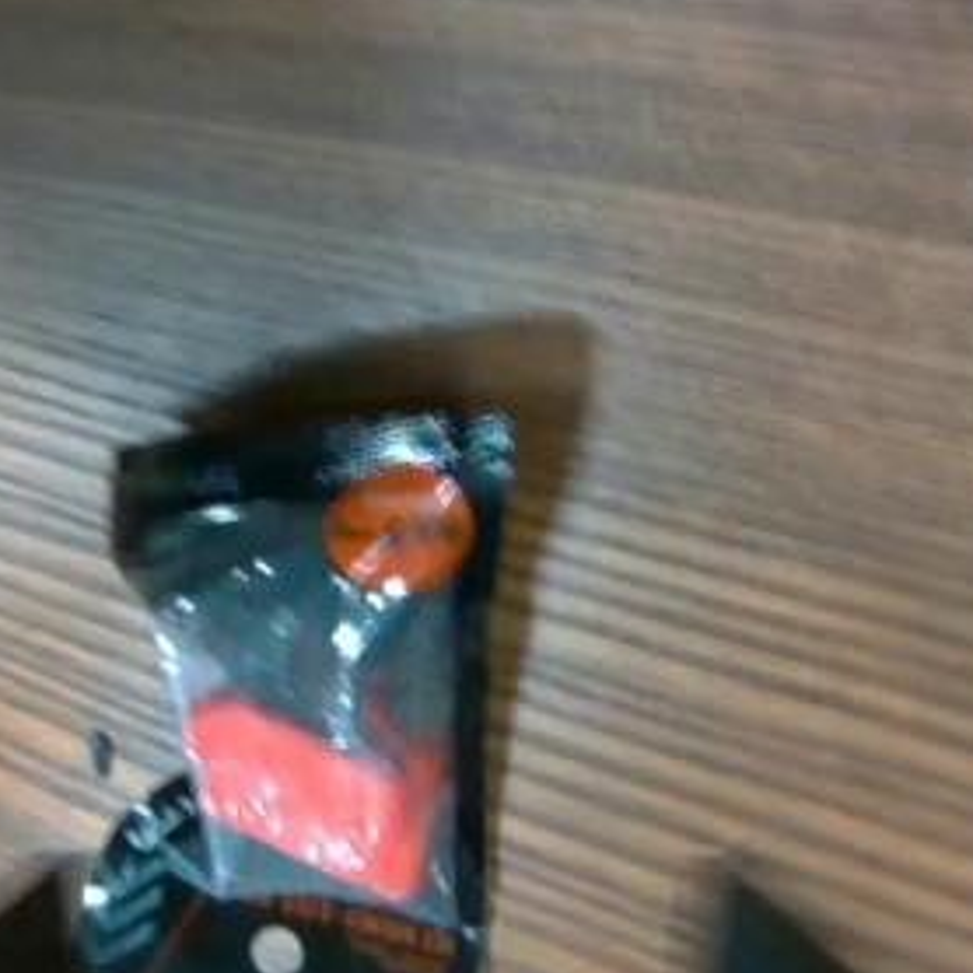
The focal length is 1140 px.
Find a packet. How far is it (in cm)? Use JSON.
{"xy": [302, 540], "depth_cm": 16.3}
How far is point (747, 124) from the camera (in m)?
0.14
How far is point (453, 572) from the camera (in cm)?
16.2
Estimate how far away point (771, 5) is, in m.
0.13
